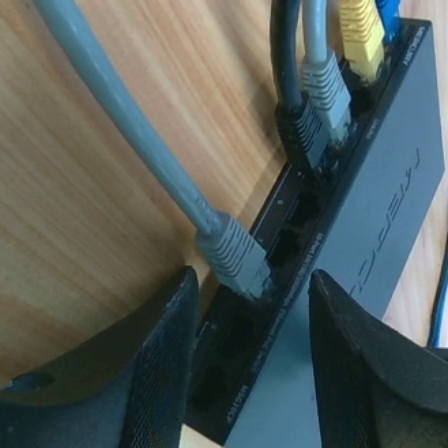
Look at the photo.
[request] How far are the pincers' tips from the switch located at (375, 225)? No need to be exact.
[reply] 7 cm
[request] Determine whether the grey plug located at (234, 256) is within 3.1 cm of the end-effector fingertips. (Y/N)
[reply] Y
